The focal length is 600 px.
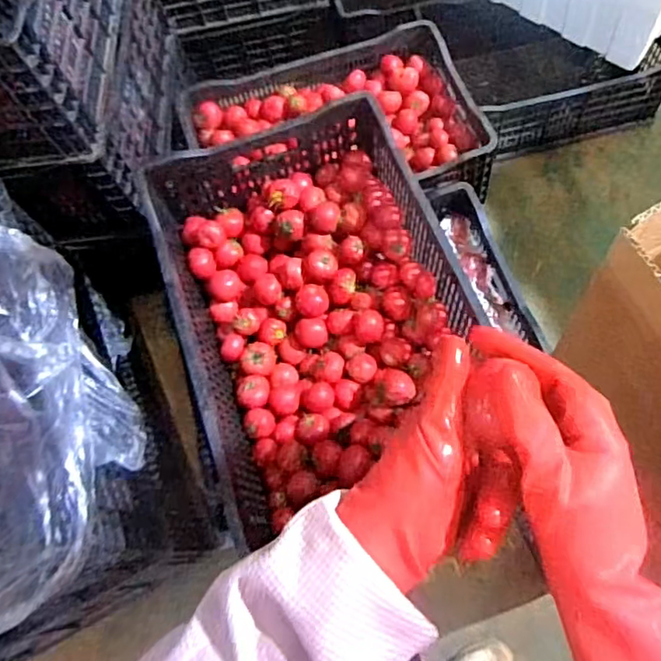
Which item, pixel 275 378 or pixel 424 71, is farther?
pixel 424 71

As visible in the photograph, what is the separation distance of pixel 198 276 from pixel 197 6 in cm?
81.6

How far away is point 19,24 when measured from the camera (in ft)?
2.503

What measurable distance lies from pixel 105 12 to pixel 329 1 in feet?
2.181

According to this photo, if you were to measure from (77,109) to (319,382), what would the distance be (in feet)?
1.739

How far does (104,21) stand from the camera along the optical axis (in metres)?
1.012

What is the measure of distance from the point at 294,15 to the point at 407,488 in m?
1.497

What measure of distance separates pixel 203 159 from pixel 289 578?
0.792 metres

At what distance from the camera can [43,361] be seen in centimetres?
67.5

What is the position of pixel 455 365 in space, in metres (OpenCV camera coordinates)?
(0.071, 0.018, 0.335)

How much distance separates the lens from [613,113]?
4.480 feet

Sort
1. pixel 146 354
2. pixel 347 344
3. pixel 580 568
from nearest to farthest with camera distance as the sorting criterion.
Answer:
1. pixel 580 568
2. pixel 347 344
3. pixel 146 354

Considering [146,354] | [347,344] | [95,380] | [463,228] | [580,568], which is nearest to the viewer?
[580,568]

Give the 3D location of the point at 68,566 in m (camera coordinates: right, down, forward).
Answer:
(-0.263, 0.238, 0.691)

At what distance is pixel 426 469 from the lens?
0.325 m

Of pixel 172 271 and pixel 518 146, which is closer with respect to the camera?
pixel 172 271

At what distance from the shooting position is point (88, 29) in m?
0.961

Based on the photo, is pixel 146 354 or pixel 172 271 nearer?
pixel 172 271

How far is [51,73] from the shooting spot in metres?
0.832

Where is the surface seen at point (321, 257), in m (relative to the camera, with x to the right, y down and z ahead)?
(-0.009, -0.120, 0.960)

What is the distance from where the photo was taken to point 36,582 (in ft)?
2.198

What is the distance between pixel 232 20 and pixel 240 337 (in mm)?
946

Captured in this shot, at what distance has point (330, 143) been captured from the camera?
100.1 centimetres
